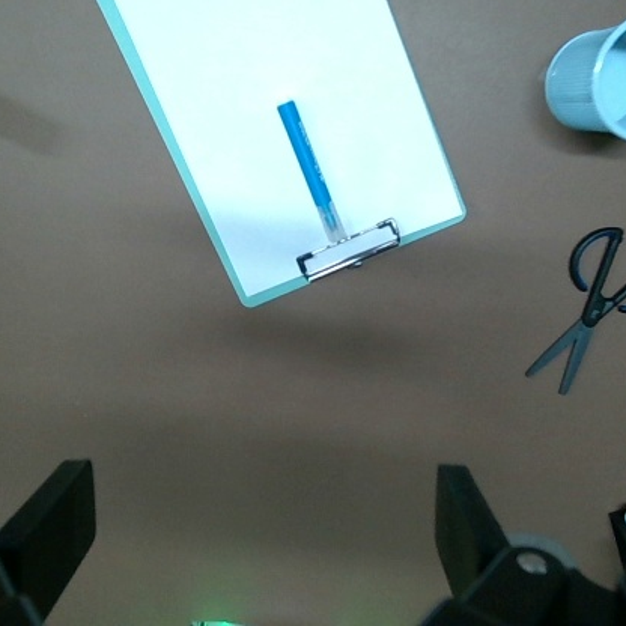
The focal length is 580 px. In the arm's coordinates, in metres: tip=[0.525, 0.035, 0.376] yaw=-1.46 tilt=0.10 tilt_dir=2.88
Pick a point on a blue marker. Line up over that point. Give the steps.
Blue marker: pixel (286, 110)
Spot straight below the gripper: (308, 245)
Offset right in the picture ≈ -0.018 m
Offset up in the picture ≈ 0.120 m
Picture right, in the arm's axes = (cos(yaw), sin(yaw)) = (cos(-1.46), sin(-1.46)) = (0.111, -0.994)
Picture up, in the arm's axes = (-sin(yaw), cos(yaw)) = (0.994, 0.111)
Move = offset right × picture right + offset up × picture up = -0.018 × (0.111, -0.994) + 0.120 × (0.994, 0.111) = (0.117, 0.031) m
New position = tip + move = (0.525, 0.035) + (0.117, 0.031) = (0.642, 0.066) m
Distance to move = √(0.117² + 0.031²) = 0.121 m
Lined up before moving (within 0.02 m)? 0.121 ≥ 0.02, so no
